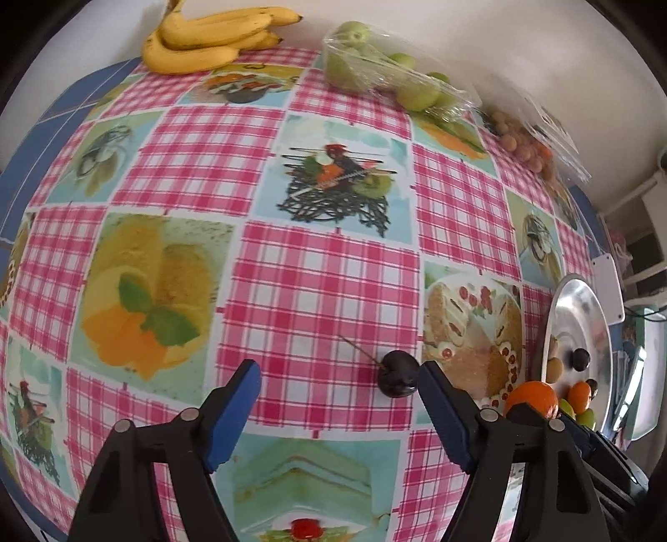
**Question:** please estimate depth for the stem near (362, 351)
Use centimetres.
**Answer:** 15.5

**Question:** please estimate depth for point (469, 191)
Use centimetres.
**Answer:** 21.9

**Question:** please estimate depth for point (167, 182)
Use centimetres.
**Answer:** 15.1

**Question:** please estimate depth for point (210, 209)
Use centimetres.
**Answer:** 15.4

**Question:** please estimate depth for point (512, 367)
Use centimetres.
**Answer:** 18.0

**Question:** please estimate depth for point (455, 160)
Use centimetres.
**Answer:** 22.7

